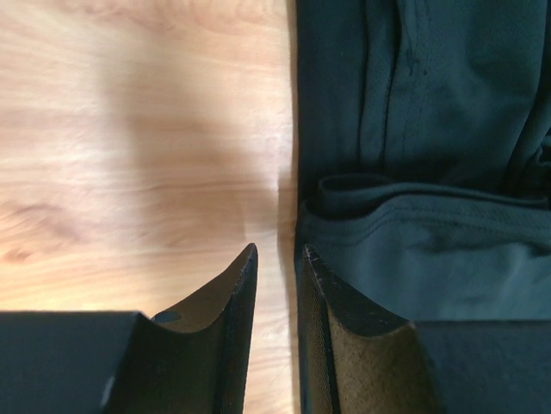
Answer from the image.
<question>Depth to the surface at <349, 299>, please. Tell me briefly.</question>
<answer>Approximately 8.9 cm.</answer>
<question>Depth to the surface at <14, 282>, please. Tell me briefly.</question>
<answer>Approximately 13.6 cm.</answer>
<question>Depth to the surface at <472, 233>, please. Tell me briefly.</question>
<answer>Approximately 17.1 cm.</answer>
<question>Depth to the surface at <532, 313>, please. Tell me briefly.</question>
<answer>Approximately 25.4 cm.</answer>
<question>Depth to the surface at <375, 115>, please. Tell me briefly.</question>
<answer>Approximately 13.8 cm.</answer>
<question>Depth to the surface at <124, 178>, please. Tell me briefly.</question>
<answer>Approximately 13.0 cm.</answer>
